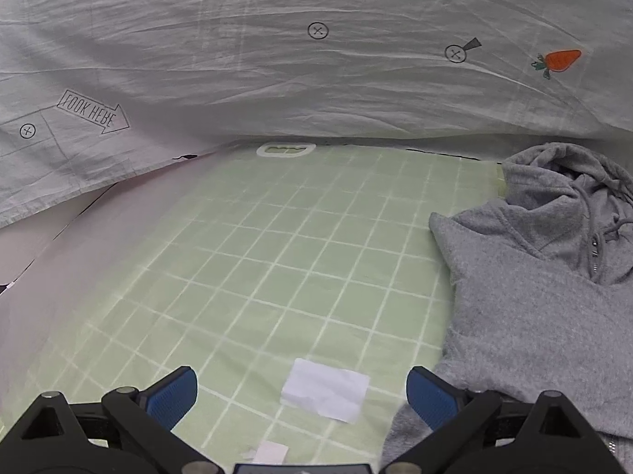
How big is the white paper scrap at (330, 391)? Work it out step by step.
Actual span ≈ 5.8 cm
Edge pixels: (287, 378), (363, 401)
Span in the image = √((363 - 287)² + (401 - 378)²) = 79 px
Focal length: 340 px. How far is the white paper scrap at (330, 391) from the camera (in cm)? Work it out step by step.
Distance from the camera = focal length · actual span / span in the image = 340 · 5.8 / 79 = 25.0 cm
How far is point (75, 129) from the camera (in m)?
0.457
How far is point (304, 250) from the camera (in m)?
0.346
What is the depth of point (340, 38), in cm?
37.9
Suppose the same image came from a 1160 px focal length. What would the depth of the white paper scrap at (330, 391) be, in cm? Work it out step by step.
Distance from the camera = focal length · actual span / span in the image = 1160 · 5.8 / 79 = 85.2 cm
